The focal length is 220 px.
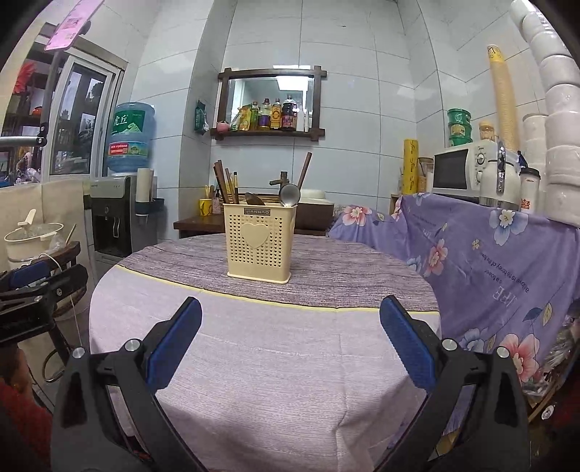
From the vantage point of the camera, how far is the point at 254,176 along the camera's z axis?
4.822 feet

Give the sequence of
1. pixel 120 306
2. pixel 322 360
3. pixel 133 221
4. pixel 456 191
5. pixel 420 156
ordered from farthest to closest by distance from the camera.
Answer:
pixel 420 156, pixel 133 221, pixel 456 191, pixel 120 306, pixel 322 360

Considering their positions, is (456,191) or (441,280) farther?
(456,191)

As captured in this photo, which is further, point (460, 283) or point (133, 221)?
point (133, 221)

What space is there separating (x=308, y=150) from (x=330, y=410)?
145.4 centimetres

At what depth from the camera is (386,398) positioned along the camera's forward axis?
0.173 metres

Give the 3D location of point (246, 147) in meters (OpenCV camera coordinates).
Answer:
(-0.305, -0.598, 1.432)

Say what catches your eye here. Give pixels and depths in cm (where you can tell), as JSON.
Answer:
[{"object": "long wooden handle", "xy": [303, 171]}, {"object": "microwave", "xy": [459, 171], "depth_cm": 77.8}]

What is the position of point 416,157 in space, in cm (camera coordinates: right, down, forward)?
(77.9, -47.8, 116.3)

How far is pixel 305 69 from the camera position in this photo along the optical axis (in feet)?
4.091

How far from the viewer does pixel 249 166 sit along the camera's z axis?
4.781 ft

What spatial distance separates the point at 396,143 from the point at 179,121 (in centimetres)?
141.2

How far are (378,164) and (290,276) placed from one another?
48.84 inches

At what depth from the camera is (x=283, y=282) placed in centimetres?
44.6

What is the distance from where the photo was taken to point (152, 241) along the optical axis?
1.117 metres

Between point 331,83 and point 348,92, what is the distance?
0.138 m

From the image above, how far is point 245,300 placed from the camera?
36.9 cm

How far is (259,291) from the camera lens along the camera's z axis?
0.406m
